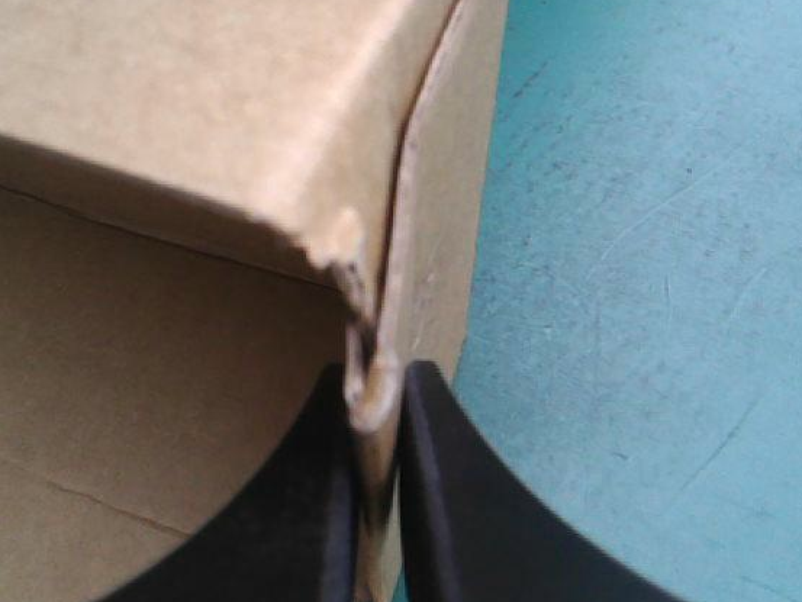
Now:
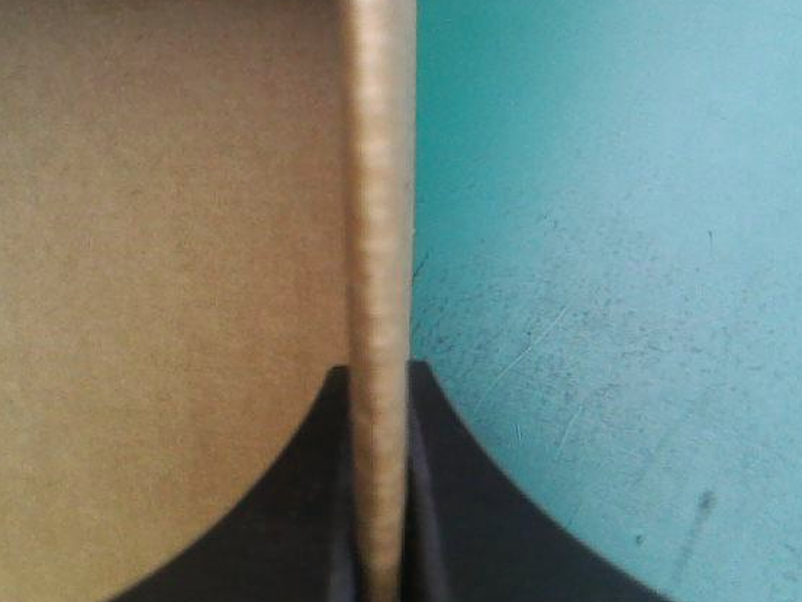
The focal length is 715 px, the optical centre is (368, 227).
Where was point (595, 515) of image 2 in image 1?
[784, 412]
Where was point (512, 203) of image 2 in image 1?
[669, 18]
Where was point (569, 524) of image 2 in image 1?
[744, 419]
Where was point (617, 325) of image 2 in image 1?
out of view
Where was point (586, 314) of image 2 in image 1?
[772, 156]
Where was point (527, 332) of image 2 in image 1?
[685, 169]
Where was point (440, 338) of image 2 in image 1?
[556, 163]
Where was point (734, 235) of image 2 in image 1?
out of view
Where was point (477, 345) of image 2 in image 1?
[612, 177]
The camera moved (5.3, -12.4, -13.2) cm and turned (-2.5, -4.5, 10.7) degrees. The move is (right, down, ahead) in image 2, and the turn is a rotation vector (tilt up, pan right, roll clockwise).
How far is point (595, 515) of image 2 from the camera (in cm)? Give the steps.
Same point in image 1: (784, 412)
Lens distortion: small
Without the rotation = (784, 412) rotated by (2.5, 4.5, -10.7) degrees = (885, 299)
Shift in x = 885 - 595 = 290 px
Pixels from centre = 885 - 368 = 517 px
Depth = (focal length * move right - pixels from centre * move ahead) / shift = (715 * 5.3 - 517 * (-13.2)) / 290 = (3789.5 - (-6824.4)) / 290 = 10613.9 / 290 = 36.6 cm
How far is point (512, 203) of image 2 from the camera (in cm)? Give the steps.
Same point in image 1: (669, 18)
Lens distortion: small
Without the rotation = (669, 18) rotated by (2.5, 4.5, -10.7) degrees = (693, -85)
Shift in y = -85 - 203 = -288 px
Pixels from centre = -85 - 227 = -312 px
Depth = (focal length * move down - pixels from centre * move ahead) / shift = (715 * (-12.4) - (-312) * (-13.2)) / (-288) = (-8866 - 4118.4) / (-288) = -12984.4 / (-288) = 45.1 cm
